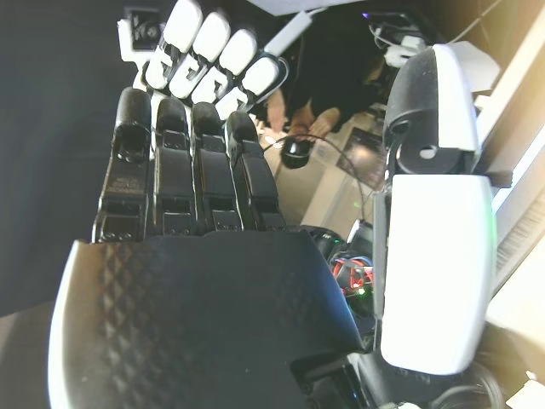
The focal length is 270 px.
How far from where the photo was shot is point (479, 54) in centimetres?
79.6

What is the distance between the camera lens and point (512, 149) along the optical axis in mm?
384

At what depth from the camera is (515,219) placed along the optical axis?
14.75 inches

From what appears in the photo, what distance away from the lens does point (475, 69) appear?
2.762 ft

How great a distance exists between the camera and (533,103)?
14.47 inches

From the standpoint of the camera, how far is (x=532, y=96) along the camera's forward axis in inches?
14.53

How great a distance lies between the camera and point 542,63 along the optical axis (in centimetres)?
36.2

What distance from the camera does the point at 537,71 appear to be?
368 millimetres
